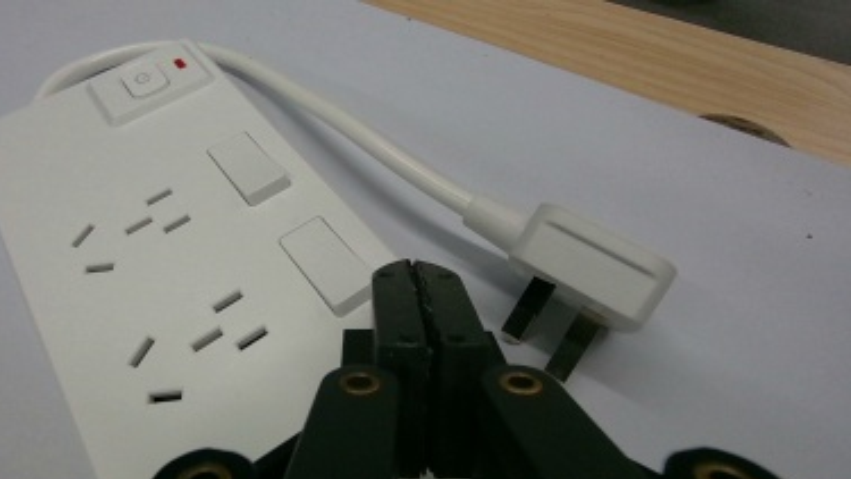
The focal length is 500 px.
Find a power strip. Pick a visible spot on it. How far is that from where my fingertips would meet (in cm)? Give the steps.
Where the fingertips would meet: pixel (408, 300), depth ~ 11.2 cm
Power strip: pixel (198, 257), depth ~ 13.2 cm
Forward = object depth - fingertip depth = 13.2 - 11.2 = 2.0 cm
Right of the fingertips ~ -5.4 cm
Down from the fingertips ~ -1.0 cm
Distance = sqrt(forward**2 + right**2 + down**2) = sqrt(2.0**2 + (-5.4)**2 + (-1.0)**2) = 5.8 cm
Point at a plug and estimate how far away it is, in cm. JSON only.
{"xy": [582, 264], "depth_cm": 11.5}
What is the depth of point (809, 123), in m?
0.211
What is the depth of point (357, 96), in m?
0.202
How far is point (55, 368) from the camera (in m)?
0.118
